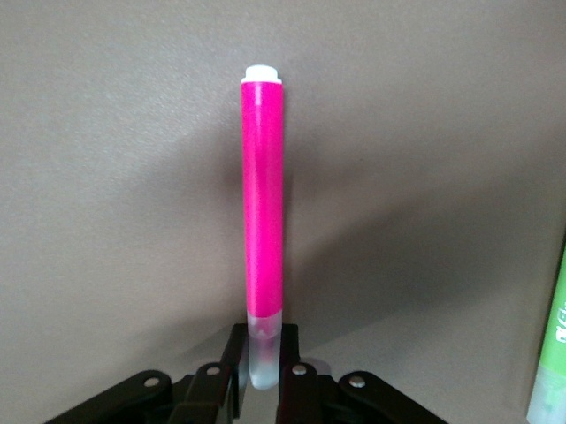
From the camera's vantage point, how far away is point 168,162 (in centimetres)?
13.8

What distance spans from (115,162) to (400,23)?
0.409 feet

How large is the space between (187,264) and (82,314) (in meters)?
0.052

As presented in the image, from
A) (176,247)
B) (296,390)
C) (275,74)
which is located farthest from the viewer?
(176,247)

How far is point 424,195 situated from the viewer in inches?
5.90

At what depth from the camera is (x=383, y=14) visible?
0.131 m

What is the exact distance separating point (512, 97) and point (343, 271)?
10.3 cm

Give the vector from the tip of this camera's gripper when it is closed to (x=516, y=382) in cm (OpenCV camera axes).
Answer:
(13.1, 2.5, 1.3)

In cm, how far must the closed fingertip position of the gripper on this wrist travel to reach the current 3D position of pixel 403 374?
7.2

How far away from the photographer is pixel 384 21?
13.2 centimetres

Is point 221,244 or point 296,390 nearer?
point 296,390

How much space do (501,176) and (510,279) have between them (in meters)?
0.051

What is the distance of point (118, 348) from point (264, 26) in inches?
5.96

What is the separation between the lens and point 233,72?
132mm

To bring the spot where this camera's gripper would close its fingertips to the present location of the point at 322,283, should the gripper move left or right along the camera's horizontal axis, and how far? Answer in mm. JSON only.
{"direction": "right", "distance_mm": 27}

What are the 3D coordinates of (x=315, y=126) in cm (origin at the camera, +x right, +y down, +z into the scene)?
(1.2, -3.6, 13.9)

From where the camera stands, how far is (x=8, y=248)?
0.141 metres

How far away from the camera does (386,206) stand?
15.0cm

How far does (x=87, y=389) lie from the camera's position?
159 millimetres

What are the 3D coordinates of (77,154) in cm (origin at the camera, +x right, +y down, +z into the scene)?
(-8.2, -2.4, 13.5)

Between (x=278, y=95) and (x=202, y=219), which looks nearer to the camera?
(x=278, y=95)

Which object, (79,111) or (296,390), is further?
(79,111)

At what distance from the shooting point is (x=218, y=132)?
0.137 m

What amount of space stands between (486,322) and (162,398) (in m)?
0.151

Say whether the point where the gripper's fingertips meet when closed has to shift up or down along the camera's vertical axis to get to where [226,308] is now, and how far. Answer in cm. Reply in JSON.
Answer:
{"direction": "up", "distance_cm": 2.0}

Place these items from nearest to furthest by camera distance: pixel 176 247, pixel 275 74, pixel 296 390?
pixel 296 390 → pixel 275 74 → pixel 176 247

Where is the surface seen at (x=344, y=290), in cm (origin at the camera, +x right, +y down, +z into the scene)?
(2.7, 3.4, 15.8)
